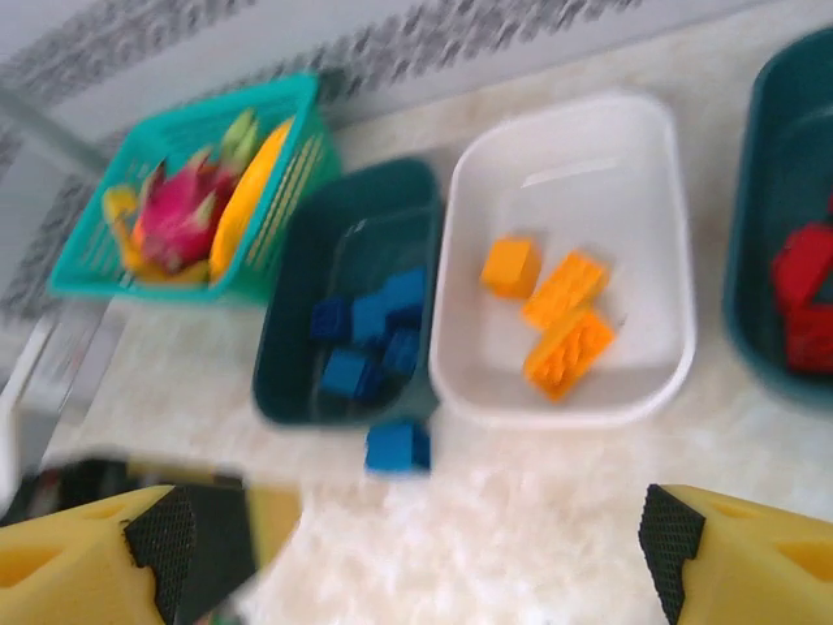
The correct sideways move for the gripper to line up with the white tub at (579, 175) is to the right.
To be in the horizontal centre of the wrist-camera image, the orange-yellow brick at (579, 337) would need to be nudged to the left.
Relative to the orange brick at (513, 263), the gripper is on the left.
Sliding the orange-yellow brick at (579, 337) over to the white tub at (579, 175) would move it in the image in this vertical direction: up.
